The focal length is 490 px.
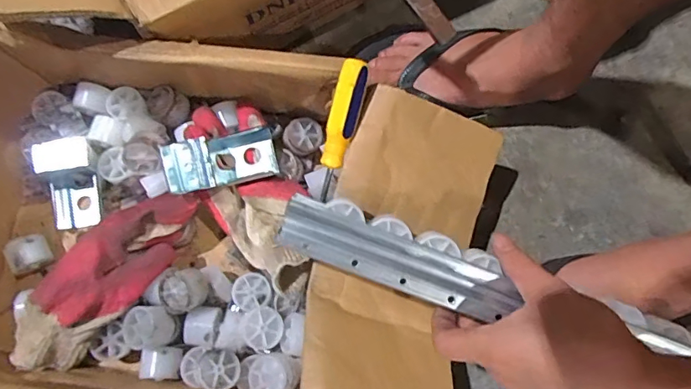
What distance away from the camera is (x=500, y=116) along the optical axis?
51.0cm

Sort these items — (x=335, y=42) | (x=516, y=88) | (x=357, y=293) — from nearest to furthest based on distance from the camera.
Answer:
(x=357, y=293)
(x=516, y=88)
(x=335, y=42)

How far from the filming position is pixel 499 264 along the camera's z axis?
34.6 centimetres

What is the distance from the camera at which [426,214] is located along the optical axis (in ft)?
1.36

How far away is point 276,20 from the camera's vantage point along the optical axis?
467 mm

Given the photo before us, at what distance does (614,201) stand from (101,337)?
50.7 centimetres

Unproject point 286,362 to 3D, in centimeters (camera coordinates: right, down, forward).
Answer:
(-4.9, 13.9, 40.2)

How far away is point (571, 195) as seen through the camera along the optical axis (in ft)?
1.62

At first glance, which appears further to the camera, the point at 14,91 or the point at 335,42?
the point at 335,42

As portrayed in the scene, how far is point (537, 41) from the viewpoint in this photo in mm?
407

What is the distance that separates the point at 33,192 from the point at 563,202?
52.8cm

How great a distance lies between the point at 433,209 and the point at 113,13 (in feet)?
0.99

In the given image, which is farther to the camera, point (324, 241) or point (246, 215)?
point (246, 215)

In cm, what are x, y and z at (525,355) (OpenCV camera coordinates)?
(10.9, 9.8, 29.6)

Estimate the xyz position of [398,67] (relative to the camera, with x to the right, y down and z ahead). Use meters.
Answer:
(0.053, -0.127, 0.486)

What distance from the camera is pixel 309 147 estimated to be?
1.557 feet

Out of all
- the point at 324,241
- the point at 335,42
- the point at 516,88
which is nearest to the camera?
the point at 324,241

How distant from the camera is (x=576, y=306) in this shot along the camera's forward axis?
298 mm

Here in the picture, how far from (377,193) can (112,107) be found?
0.28m

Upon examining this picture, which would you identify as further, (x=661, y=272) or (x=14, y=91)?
(x=14, y=91)

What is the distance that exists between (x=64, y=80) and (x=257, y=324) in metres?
0.33

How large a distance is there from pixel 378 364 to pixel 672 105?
1.390 ft

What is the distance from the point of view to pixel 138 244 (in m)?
0.43
